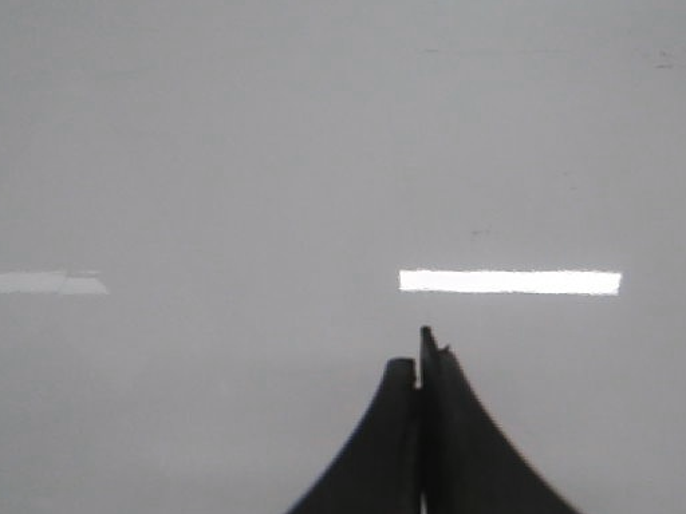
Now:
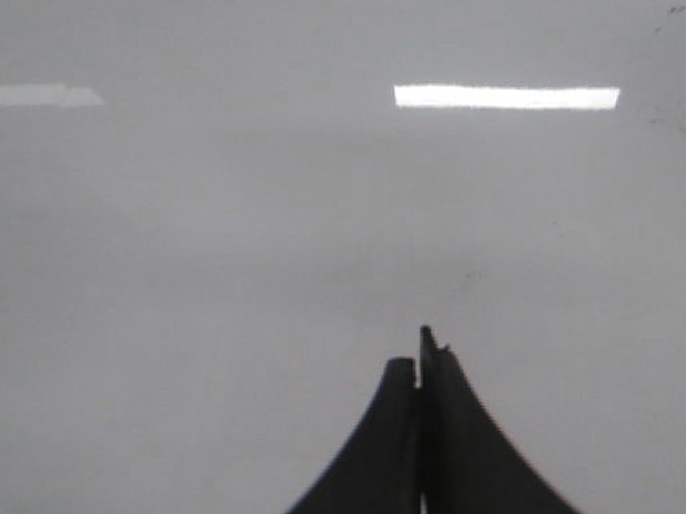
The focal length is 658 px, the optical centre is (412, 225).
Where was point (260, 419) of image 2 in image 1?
[232, 415]
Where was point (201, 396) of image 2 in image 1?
[165, 387]
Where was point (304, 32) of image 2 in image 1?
out of view
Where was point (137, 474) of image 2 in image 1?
[78, 491]
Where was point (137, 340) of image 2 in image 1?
[99, 319]
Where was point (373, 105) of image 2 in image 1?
[370, 60]
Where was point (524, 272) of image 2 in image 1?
[535, 229]
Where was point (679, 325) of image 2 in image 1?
out of view
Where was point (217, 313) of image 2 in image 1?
[193, 286]
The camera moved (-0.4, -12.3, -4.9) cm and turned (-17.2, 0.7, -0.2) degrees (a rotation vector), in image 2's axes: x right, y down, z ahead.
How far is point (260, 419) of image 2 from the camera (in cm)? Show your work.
Match in image 1: (232, 415)
Lens distortion: small
Without the rotation = (232, 415) rotated by (17.2, -0.7, 0.2) degrees = (230, 212)
Parallax in y = 212 - 419 = -207 px
Pixels from centre = 212 - 225 = -13 px
Depth = (focal length * move down - pixels from centre * move ahead) / parallax = (658 * (-12.3) - (-13) * (-4.9)) / (-207) = (-8093.4 - 63.7) / (-207) = -8157.1 / (-207) = 39.4 cm
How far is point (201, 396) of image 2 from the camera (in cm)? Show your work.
Match in image 1: (165, 387)
Lens distortion: small
Without the rotation = (165, 387) rotated by (17.2, -0.7, 0.2) degrees = (162, 186)
Parallax in y = 186 - 396 = -210 px
Pixels from centre = 186 - 225 = -39 px
Depth = (focal length * move down - pixels from centre * move ahead) / parallax = (658 * (-12.3) - (-39) * (-4.9)) / (-210) = (-8093.4 - 191.1) / (-210) = -8284.5 / (-210) = 39.5 cm
